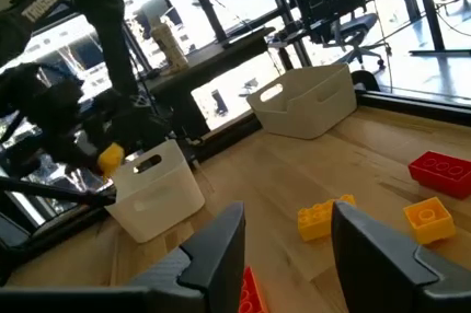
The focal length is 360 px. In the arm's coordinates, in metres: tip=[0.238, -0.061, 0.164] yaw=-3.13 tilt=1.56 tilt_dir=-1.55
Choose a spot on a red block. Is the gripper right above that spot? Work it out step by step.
Red block: at (452, 175)
Going straight down, the gripper lands: below the picture
Gap right in the picture ≈ 0.122 m
Gap up in the picture ≈ 0.213 m
Picture right, in the arm's axes = (cos(yaw), sin(yaw)) = (cos(-3.13), sin(-3.13)) = (-1.000, -0.012)
Picture up, in the arm's axes = (-sin(yaw), cos(yaw)) = (0.012, -1.000)
Move = gap right × picture right + gap up × picture up = 0.122 × (-1.000, -0.012) + 0.213 × (0.012, -1.000) = (-0.119, -0.214) m
Goal = tip + move = (0.238, -0.061) + (-0.119, -0.214) = (0.119, -0.275) m
Distance to move = √((-0.119)² + (-0.214)²) = 0.245 m
Lined up (within 0.02 m)? 0.245 ≥ 0.02, so no
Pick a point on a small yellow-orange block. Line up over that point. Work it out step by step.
Small yellow-orange block: at (313, 216)
Going straight down, the gripper lands: below the picture
Gap right in the picture ≈ -0.017 m
Gap up in the picture ≈ 0.238 m
Picture right, in the arm's axes = (cos(yaw), sin(yaw)) = (cos(-3.13), sin(-3.13)) = (-1.000, -0.012)
Picture up, in the arm's axes = (-sin(yaw), cos(yaw)) = (0.012, -1.000)
Move = gap right × picture right + gap up × picture up = -0.017 × (-1.000, -0.012) + 0.238 × (0.012, -1.000) = (0.020, -0.238) m
Goal = tip + move = (0.238, -0.061) + (0.020, -0.238) = (0.258, -0.299) m
Distance to move = √(0.020² + (-0.238)²) = 0.239 m
Already lined up (within 0.02 m)? 0.239 ≥ 0.02, so no
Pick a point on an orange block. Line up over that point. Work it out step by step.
Orange block: at (431, 220)
Going straight down, the gripper lands: below the picture
Gap right in the picture ≈ 0.079 m
Gap up in the picture ≈ 0.166 m
Picture right, in the arm's axes = (cos(yaw), sin(yaw)) = (cos(-3.13), sin(-3.13)) = (-1.000, -0.012)
Picture up, in the arm's axes = (-sin(yaw), cos(yaw)) = (0.012, -1.000)
Move = gap right × picture right + gap up × picture up = 0.079 × (-1.000, -0.012) + 0.166 × (0.012, -1.000) = (-0.077, -0.167) m
Goal = tip + move = (0.238, -0.061) + (-0.077, -0.167) = (0.161, -0.228) m
Distance to move = √((-0.077)² + (-0.167)²) = 0.184 m
Already lined up (within 0.02 m)? 0.184 ≥ 0.02, so no
